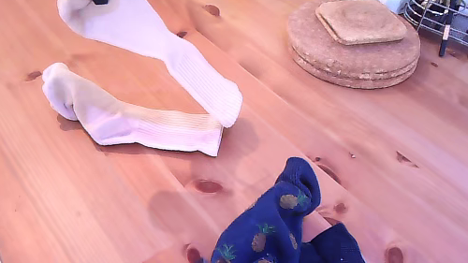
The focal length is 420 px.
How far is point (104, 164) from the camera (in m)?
0.451
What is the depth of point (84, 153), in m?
0.459
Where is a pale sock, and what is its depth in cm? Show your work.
Position in the image: (114, 122)
Endpoints: (43, 90), (217, 152)
Apparent span = sqrt((217 - 43)**2 + (152 - 90)**2) = 185 px
Physical span ~ 19.4 cm
Distance from the camera = focal length * physical span / apparent span = 420 * 19.4 / 185 = 44.0 cm
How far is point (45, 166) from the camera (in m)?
0.445
